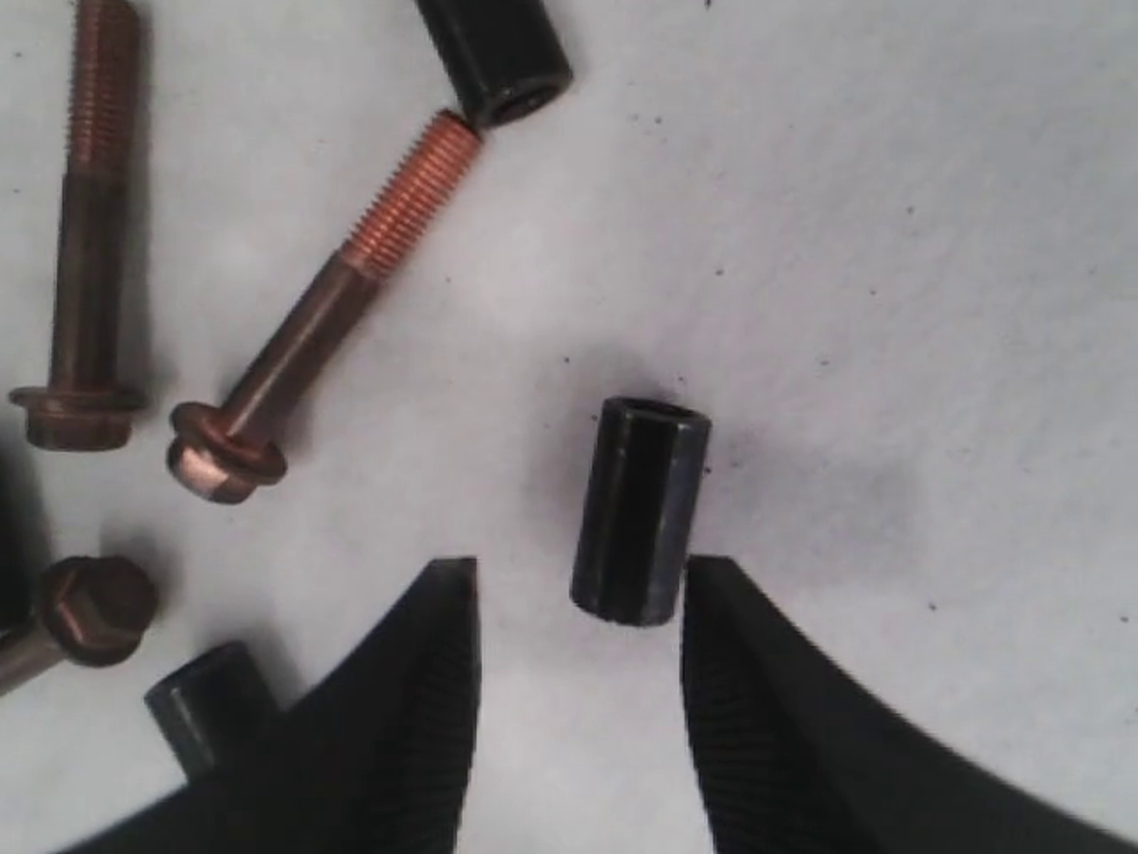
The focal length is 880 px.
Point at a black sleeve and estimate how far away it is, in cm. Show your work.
Location: (641, 511)
Edges: (586, 502), (692, 522)
Apparent span = √((692 − 586)² + (522 − 502)²) = 108 px
Actual span ≈ 1.6 cm
Distance from the camera = focal length × actual span ÷ apparent span = 880 × 1.6 ÷ 108 = 13.0 cm
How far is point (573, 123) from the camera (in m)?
0.140
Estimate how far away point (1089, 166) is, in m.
0.134
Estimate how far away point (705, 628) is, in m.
0.102
